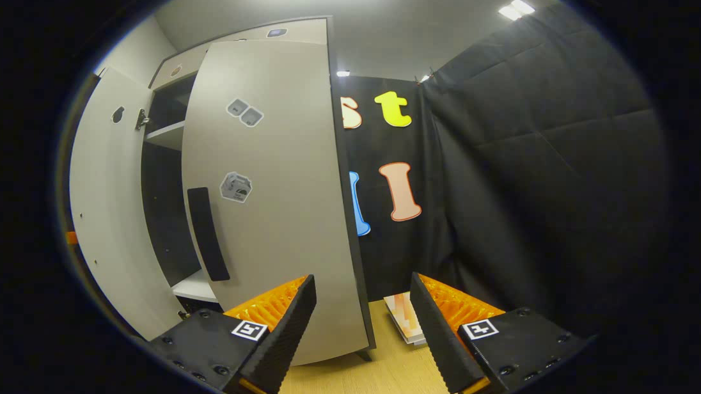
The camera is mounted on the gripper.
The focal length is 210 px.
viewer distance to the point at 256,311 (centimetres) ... 9
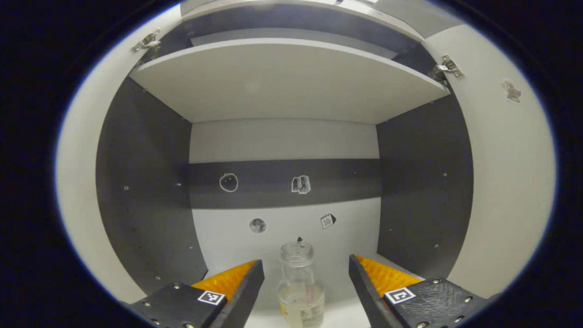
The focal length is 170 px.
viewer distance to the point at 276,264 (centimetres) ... 36
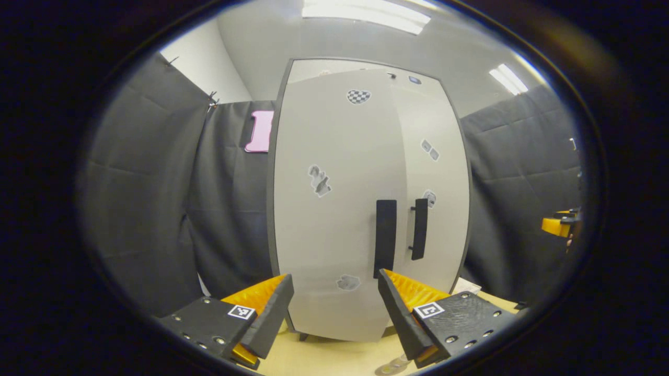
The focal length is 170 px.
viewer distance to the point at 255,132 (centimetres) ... 86
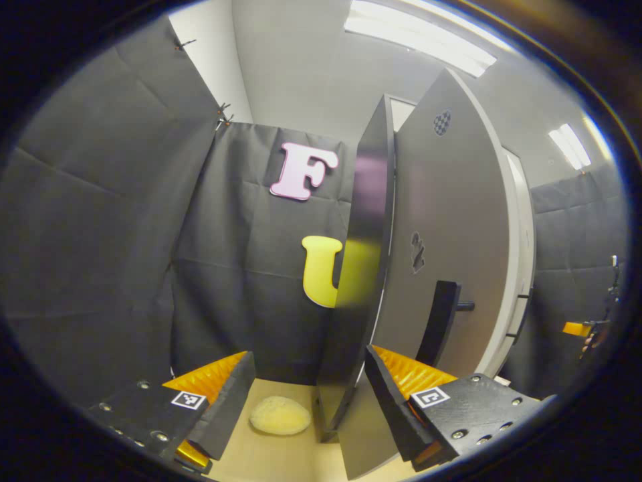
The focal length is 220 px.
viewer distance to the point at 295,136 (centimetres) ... 100
